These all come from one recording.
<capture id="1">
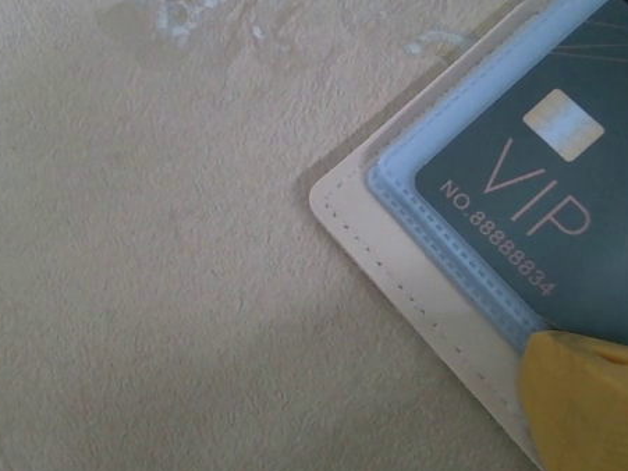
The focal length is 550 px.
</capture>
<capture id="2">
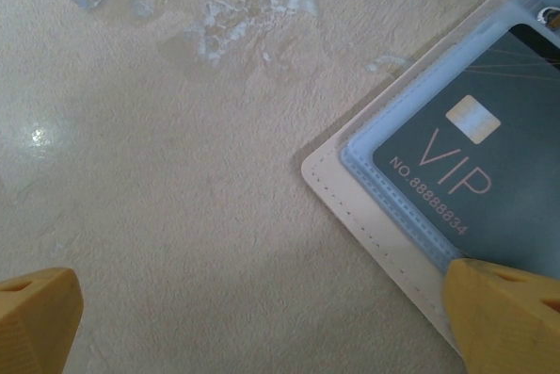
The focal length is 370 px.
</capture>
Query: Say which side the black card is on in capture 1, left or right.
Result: right
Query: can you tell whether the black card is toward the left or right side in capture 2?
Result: right
